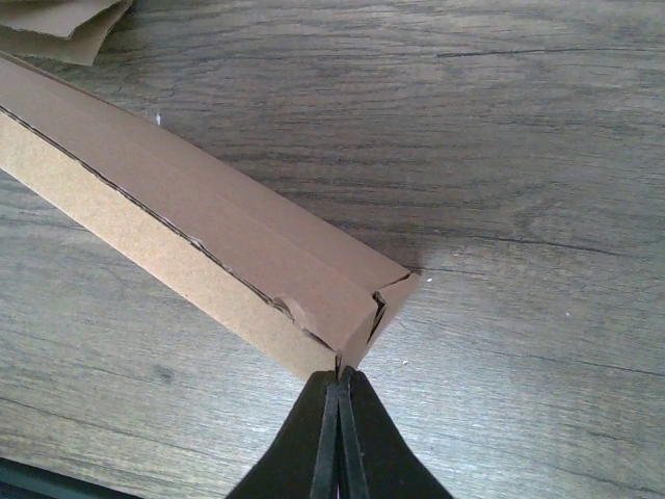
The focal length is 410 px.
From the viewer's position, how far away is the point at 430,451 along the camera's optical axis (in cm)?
22.8

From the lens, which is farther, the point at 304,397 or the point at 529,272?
the point at 529,272

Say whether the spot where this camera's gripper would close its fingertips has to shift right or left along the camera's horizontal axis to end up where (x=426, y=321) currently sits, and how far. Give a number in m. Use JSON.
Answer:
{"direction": "right", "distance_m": 0.053}

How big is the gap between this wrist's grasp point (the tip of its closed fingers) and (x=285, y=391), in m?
0.17

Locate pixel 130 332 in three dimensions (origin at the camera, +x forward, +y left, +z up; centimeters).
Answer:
(28.2, 14.0, -5.8)

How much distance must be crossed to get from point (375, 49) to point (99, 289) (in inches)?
9.80

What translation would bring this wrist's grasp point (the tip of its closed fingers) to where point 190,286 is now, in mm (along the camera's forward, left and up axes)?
(23, 42, 24)

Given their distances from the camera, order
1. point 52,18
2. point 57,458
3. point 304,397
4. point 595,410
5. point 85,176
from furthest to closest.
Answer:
point 57,458 > point 52,18 > point 595,410 > point 85,176 > point 304,397

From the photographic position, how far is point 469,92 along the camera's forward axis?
0.746 feet

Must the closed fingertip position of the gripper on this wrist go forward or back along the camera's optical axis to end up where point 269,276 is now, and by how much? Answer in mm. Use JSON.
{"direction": "forward", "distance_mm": 19}

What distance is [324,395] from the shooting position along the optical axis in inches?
3.15

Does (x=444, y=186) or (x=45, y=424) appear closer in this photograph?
(x=444, y=186)

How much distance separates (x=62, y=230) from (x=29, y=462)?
6.95 inches

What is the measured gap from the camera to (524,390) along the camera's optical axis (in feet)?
0.71

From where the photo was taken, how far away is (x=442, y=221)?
9.03 inches

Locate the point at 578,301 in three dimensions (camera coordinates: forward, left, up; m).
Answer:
(0.210, -0.130, -0.027)

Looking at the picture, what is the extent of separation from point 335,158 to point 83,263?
200 mm

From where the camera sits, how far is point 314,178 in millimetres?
250

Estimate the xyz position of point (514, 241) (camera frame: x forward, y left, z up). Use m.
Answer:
(0.219, -0.100, 0.004)

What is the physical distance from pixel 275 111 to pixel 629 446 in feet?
0.88

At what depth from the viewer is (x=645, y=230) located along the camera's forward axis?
20.3cm

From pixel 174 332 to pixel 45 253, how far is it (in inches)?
4.96

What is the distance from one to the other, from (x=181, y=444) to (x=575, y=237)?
0.27 m

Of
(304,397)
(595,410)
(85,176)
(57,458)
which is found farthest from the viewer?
(57,458)

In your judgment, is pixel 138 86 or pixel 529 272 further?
pixel 138 86

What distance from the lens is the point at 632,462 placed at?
0.20 meters

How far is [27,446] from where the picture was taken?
30.4cm
